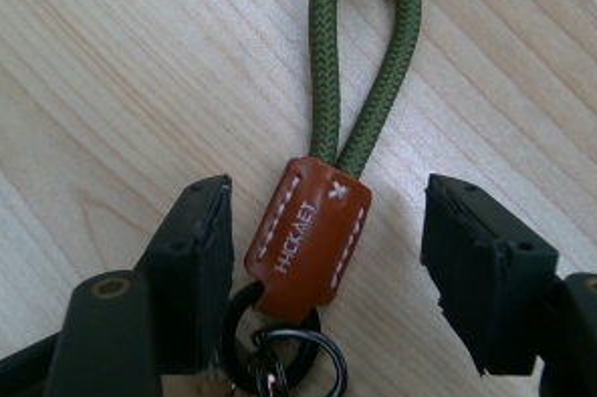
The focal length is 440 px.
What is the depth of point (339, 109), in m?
0.114
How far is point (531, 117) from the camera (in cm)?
12.3
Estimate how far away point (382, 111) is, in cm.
11.6
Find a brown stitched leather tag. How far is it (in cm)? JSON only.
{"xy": [311, 226], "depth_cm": 10.7}
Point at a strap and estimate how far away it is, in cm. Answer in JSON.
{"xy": [380, 95], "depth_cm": 11.6}
